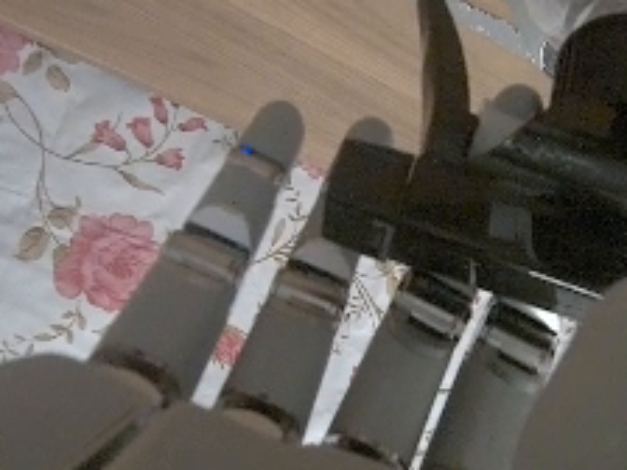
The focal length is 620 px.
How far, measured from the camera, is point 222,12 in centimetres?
45.4

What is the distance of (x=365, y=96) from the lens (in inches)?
19.01

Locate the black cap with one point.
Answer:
(625, 74)

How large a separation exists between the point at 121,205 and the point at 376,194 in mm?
479

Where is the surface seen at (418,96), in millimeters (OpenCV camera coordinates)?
(80, -92, 460)

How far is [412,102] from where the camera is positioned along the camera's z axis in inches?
18.45

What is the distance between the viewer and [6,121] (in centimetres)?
57.6

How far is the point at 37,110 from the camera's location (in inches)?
22.98

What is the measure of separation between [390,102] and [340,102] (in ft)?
0.144

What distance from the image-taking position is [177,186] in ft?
1.945

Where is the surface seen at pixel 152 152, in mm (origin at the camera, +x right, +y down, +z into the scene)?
(-137, -65, 595)

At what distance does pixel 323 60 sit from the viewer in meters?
0.461

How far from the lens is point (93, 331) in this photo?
0.552 m
